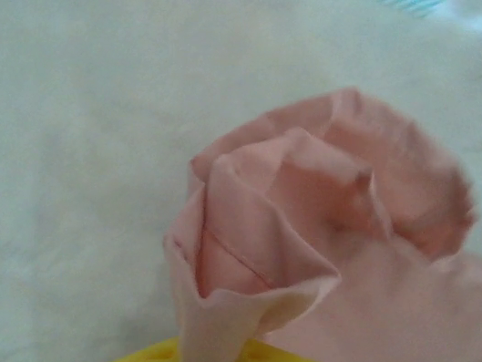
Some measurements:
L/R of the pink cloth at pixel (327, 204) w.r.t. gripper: Right
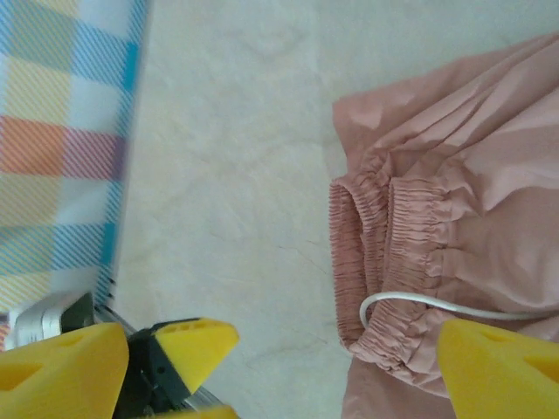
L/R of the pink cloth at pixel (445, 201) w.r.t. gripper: Right
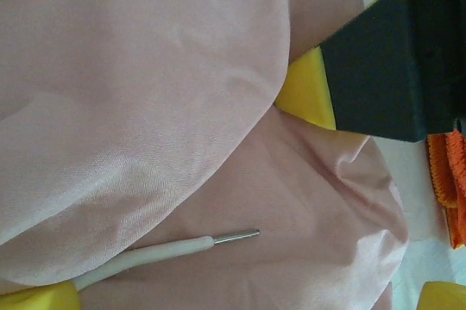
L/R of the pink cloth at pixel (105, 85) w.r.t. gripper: Left
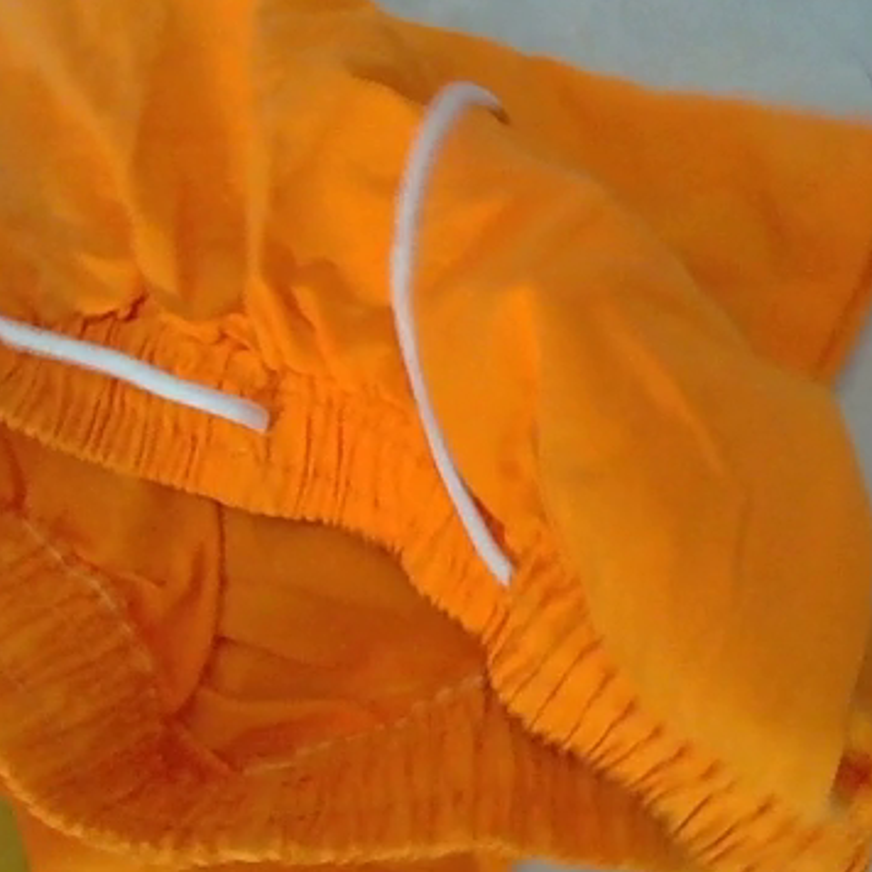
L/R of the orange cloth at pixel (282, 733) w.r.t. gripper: Left
